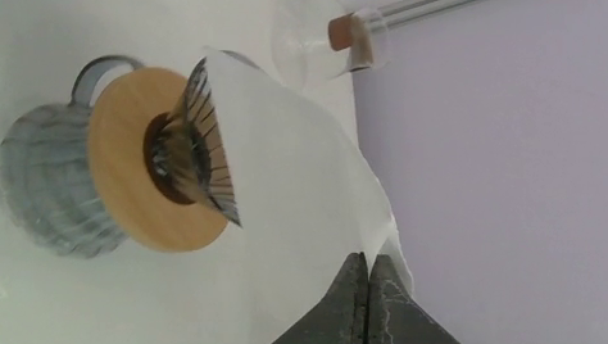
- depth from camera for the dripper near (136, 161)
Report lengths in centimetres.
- Somewhere near 34.0 cm.
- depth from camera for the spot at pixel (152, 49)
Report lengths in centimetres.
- Somewhere near 53.3 cm.
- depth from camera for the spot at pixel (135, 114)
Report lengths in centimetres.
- Somewhere near 34.6 cm.
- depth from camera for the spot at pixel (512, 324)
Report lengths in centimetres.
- Somewhere near 77.8 cm.
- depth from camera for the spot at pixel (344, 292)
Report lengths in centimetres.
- Somewhere near 11.1 cm.
